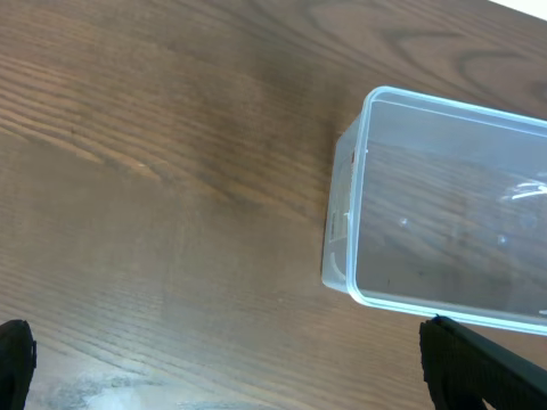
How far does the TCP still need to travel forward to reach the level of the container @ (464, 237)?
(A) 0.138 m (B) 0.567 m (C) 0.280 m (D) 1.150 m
(C) 0.280 m
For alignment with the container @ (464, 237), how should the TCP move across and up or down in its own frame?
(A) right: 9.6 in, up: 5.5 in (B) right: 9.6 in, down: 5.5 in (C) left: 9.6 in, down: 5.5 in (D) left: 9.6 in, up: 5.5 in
(B) right: 9.6 in, down: 5.5 in
